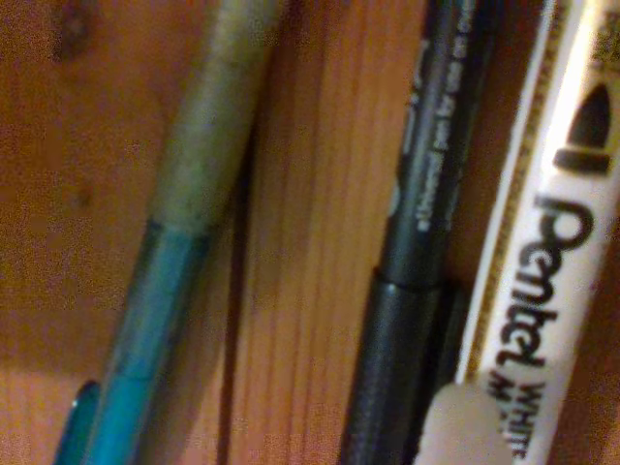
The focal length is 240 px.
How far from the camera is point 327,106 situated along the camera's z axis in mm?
63

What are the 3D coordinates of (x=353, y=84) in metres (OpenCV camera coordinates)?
(0.013, -0.038, 0.061)

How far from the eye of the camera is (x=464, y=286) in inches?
2.50

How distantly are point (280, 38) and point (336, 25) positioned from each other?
1.4 centimetres

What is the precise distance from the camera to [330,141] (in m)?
0.06

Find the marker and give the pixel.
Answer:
(546, 242)

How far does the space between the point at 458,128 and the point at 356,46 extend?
33 millimetres

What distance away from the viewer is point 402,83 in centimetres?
6.0

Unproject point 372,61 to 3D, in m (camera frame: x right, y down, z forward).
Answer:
(0.018, -0.043, 0.060)

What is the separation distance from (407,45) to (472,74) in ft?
0.06

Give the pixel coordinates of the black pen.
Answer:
[422,222]

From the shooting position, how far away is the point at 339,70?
0.06m

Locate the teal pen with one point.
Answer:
(161, 291)

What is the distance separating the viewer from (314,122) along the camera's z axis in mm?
63

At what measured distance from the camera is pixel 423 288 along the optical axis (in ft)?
0.20

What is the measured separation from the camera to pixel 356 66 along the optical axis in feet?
0.20

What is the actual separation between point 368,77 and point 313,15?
0.02 metres
